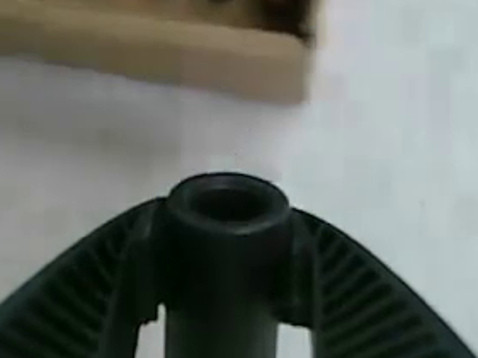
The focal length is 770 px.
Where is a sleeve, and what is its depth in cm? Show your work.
Pixel: (223, 290)
Endpoints: (161, 284), (281, 307)
Size in pixels = sqrt((281 - 161)^2 + (307 - 284)^2) = 122 px
Actual size ≈ 1.9 cm
Depth = focal length * actual size / size in pixels = 770 * 1.9 / 122 = 12.0 cm
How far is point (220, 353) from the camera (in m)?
0.12
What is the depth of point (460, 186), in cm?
18.6
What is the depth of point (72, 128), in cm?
19.4
